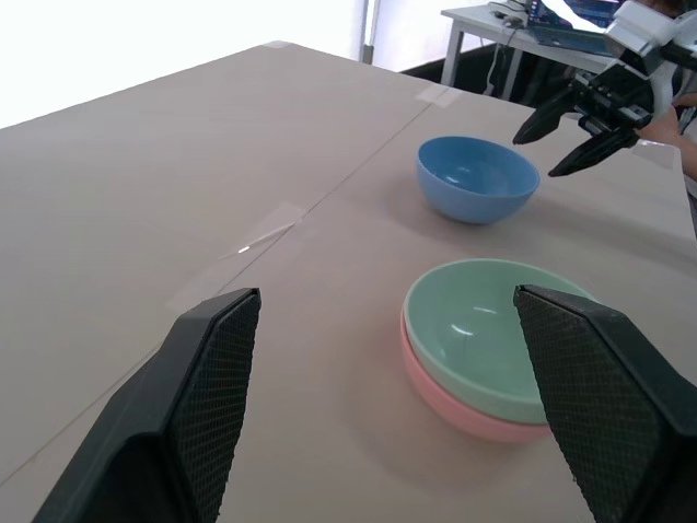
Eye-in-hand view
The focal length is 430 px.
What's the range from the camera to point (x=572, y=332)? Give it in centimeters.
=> 7.8 centimeters
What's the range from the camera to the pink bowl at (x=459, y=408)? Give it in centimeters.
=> 24.6 centimeters
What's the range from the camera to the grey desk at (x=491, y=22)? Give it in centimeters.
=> 127.0 centimeters
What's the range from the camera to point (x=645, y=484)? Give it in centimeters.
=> 6.2 centimeters
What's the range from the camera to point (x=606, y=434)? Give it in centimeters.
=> 7.0 centimeters
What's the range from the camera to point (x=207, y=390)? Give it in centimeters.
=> 6.9 centimeters
